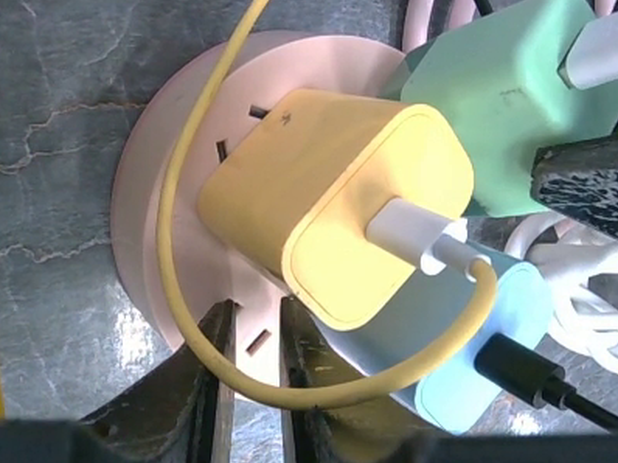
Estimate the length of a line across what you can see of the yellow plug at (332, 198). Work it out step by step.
Actual size: about 3.9 cm
Opposite edges: (270, 273), (412, 104)
Size in the image = sqrt((412 - 270)^2 + (273 - 104)^2) = 221 px
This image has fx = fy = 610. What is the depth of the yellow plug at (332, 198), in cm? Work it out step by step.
Depth = focal length * actual size / size in the image = 610 * 3.9 / 221 = 10.8 cm
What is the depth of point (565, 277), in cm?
21.0
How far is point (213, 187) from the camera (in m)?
0.135
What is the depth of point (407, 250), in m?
0.101
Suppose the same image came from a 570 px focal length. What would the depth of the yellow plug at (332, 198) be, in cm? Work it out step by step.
Depth = focal length * actual size / size in the image = 570 * 3.9 / 221 = 10.1 cm
